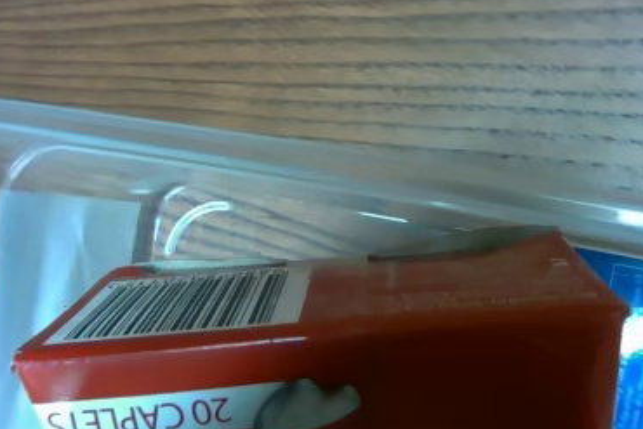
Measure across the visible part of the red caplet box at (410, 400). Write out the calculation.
Actual size ≈ 6.8 cm
Edge pixels: (36, 406), (613, 398)
Size in pixels = √((613 − 36)² + (406 − 398)²) = 577 px
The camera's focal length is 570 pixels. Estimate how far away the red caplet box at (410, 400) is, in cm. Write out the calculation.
Depth = focal length × actual size / size in pixels = 570 × 6.8 / 577 = 6.7 cm
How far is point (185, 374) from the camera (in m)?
0.065
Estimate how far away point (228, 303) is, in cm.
7.3
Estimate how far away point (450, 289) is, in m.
0.071
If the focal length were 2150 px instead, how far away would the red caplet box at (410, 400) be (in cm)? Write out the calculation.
Depth = focal length × actual size / size in pixels = 2150 × 6.8 / 577 = 25.3 cm
